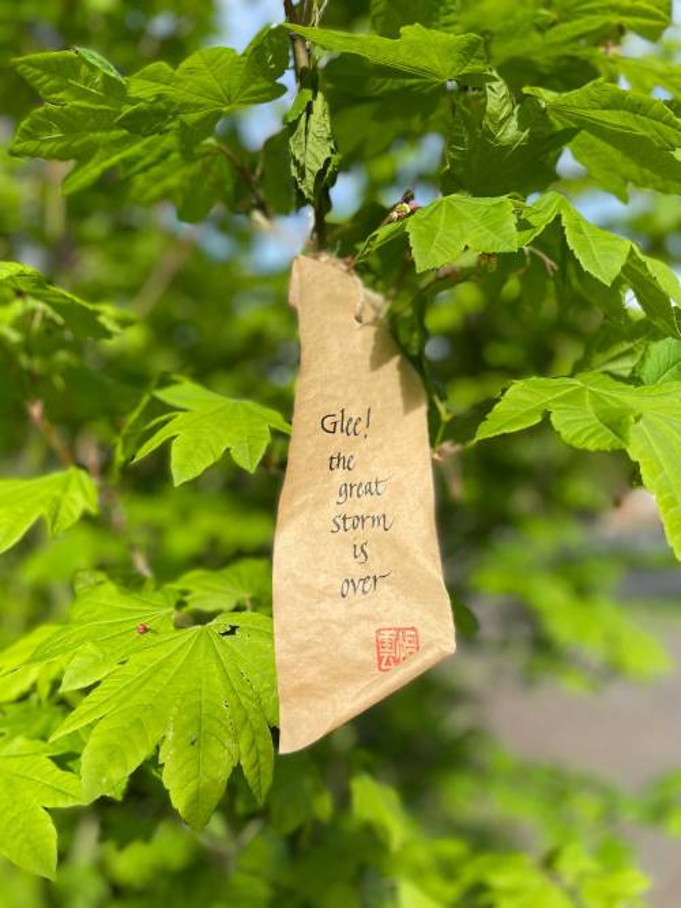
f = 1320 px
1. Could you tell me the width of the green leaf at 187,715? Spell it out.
eight centimetres
